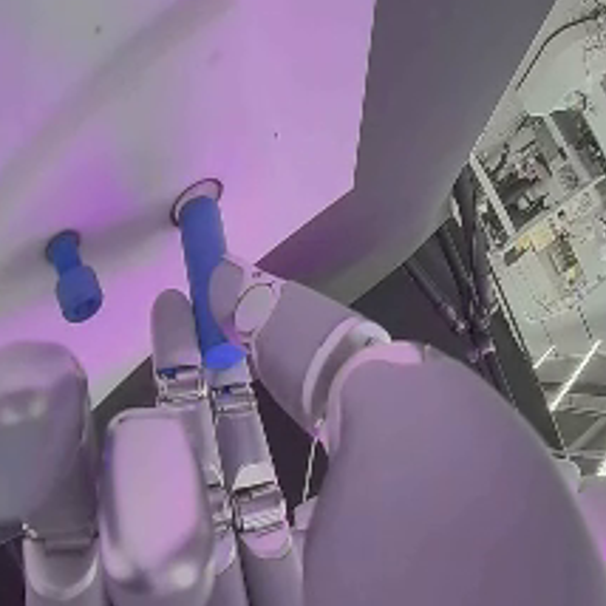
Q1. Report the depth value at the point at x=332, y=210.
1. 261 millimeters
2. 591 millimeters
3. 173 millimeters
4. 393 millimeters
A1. 1.

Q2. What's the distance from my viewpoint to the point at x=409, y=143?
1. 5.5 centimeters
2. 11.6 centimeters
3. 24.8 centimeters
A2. 3.

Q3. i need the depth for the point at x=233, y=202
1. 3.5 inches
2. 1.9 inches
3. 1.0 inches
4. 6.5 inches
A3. 4.

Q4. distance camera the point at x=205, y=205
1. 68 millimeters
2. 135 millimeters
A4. 2.

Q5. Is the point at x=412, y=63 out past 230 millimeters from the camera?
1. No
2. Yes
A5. 1.

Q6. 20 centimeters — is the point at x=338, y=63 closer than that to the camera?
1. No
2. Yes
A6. 2.

